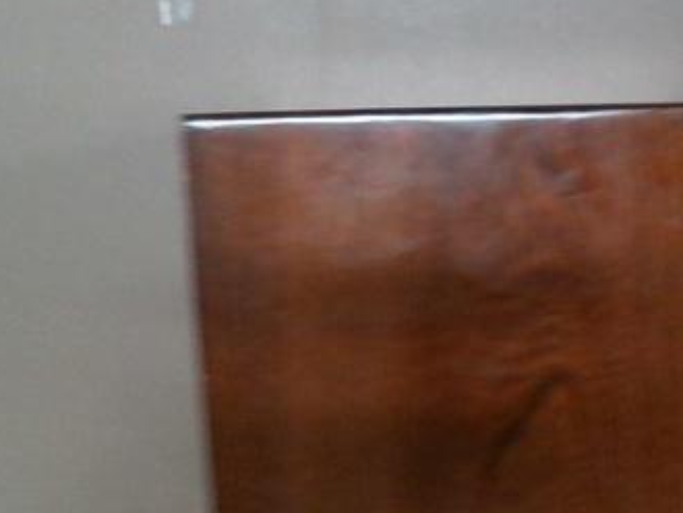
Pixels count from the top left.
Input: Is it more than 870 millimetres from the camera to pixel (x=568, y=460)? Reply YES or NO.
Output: NO.
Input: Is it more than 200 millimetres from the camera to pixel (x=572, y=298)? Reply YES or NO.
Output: YES.
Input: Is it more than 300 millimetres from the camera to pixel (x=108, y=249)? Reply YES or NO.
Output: YES.
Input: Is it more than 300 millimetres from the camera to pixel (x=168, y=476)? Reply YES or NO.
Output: YES.
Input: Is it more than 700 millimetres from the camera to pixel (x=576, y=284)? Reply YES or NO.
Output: NO.
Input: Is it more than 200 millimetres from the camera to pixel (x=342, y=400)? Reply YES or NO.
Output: YES.
